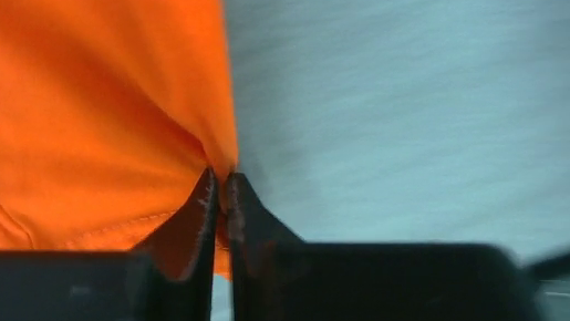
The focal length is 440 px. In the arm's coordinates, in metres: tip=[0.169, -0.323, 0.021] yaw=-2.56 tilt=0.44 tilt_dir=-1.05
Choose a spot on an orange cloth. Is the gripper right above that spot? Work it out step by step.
Orange cloth: at (58, 109)
Going straight down, the gripper lands at: (224, 166)
Error right in the image ≈ -0.053 m
Error up in the image ≈ 0.027 m
Image right, in the arm's axes = (cos(yaw), sin(yaw)) = (cos(-2.56), sin(-2.56)) = (-0.836, -0.549)
Image up, in the arm's axes = (-sin(yaw), cos(yaw)) = (0.549, -0.836)
Move = error right · image right + error up · image up = -0.053 · (-0.836, -0.549) + 0.027 · (0.549, -0.836) = (0.059, 0.007) m
Target = tip + move = (0.169, -0.323) + (0.059, 0.007) = (0.228, -0.316) m
Length of the move = √(0.059² + 0.007²) = 0.059 m
Lined up (within 0.02 m)? 0.059 ≥ 0.02, so no
